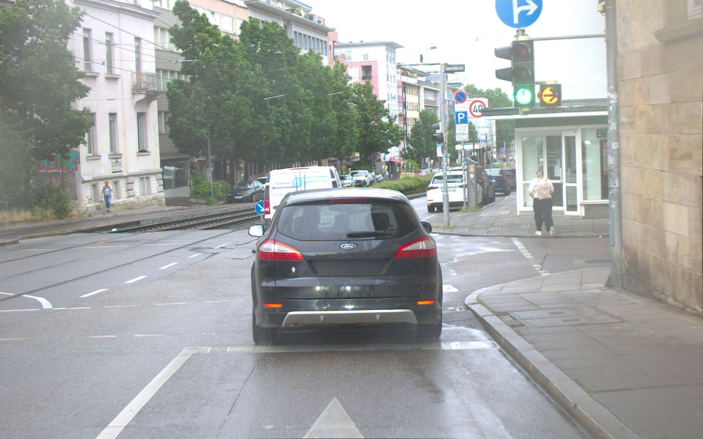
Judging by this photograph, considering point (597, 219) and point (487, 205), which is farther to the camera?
point (487, 205)

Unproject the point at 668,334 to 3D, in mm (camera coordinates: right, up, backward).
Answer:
(2780, -1038, -10924)

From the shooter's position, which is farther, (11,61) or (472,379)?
(11,61)

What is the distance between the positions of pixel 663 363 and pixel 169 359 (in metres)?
4.33

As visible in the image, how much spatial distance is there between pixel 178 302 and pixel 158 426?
9180mm

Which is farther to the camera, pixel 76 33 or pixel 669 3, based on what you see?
pixel 76 33

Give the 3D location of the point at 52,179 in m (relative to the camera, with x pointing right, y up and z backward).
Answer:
(-14.99, 1.77, -63.49)

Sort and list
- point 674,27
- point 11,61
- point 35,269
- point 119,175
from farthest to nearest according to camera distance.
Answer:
point 119,175
point 11,61
point 35,269
point 674,27

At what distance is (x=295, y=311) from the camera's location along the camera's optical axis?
35.7 feet

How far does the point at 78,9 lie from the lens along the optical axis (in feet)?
183

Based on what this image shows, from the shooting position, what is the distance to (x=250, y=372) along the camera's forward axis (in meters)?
10.4

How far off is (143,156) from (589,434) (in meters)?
63.9

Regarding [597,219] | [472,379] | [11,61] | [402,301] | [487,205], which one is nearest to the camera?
[472,379]

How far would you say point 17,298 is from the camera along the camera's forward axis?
19.4 m

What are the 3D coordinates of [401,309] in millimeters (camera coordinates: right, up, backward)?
(456, -820, -10923)

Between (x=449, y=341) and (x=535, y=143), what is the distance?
23.6 m

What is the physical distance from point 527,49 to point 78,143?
35.3 m

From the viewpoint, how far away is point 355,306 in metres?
10.8

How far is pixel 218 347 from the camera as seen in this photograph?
12.0 m

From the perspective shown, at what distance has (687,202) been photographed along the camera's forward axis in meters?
12.6

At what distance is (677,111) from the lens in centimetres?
1282

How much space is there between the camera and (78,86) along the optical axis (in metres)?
58.2

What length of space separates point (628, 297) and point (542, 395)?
18.5ft
